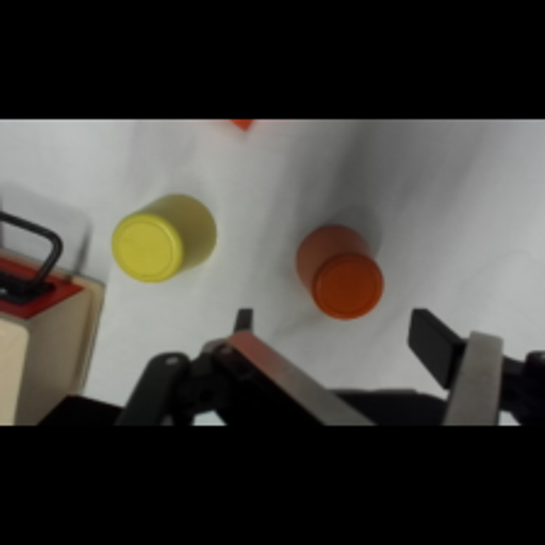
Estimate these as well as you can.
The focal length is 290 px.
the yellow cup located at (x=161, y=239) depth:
23 centimetres
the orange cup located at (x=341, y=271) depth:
23 centimetres
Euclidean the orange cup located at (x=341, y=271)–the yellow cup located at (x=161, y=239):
14 centimetres
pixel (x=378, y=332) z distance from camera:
33 centimetres
